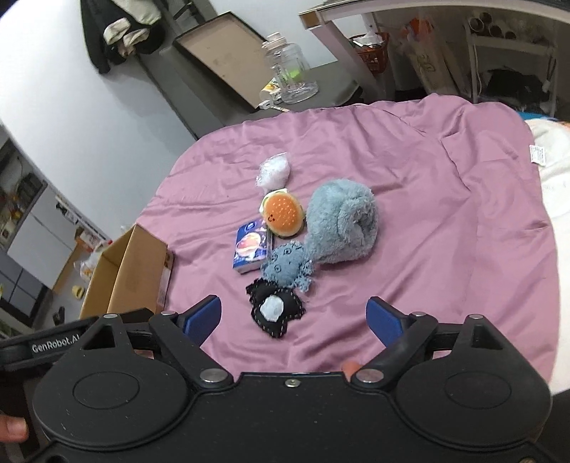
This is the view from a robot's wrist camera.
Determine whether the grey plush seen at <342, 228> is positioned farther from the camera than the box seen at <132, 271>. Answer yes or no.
No

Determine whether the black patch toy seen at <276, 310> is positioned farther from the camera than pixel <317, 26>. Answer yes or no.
No

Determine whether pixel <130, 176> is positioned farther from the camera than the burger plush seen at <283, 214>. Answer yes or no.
Yes

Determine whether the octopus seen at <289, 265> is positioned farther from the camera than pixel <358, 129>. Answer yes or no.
No

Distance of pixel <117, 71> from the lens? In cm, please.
115.2

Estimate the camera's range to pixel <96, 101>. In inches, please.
43.7

